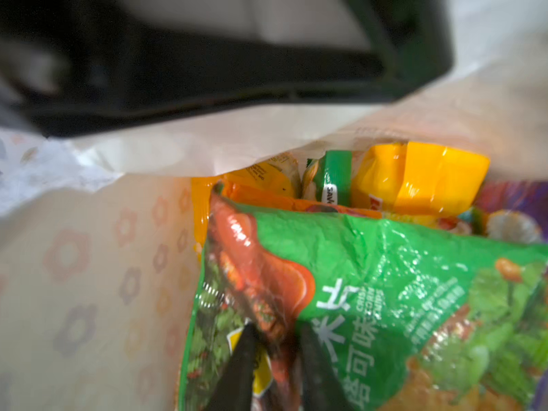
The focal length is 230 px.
In this image, the depth of the surface at (307, 384) is roughly 6.6 cm.
In this image, the depth of the surface at (342, 277) is roughly 8.1 cm.
In this image, the depth of the surface at (281, 349) is roughly 8.3 cm.
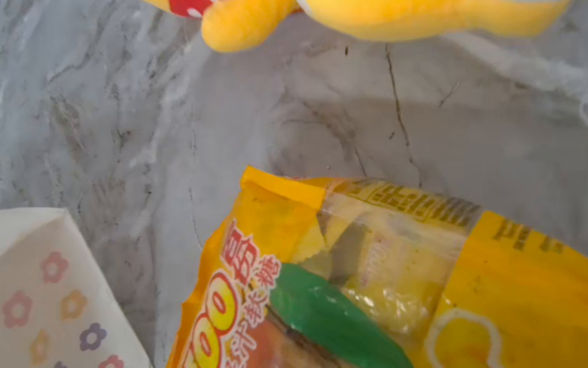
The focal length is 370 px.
In this image, the depth of the surface at (47, 120) is roughly 31.0 cm.
In this image, the depth of the surface at (197, 294) is roughly 15.6 cm.
In this image, the depth of the surface at (474, 1) is roughly 12.5 cm.
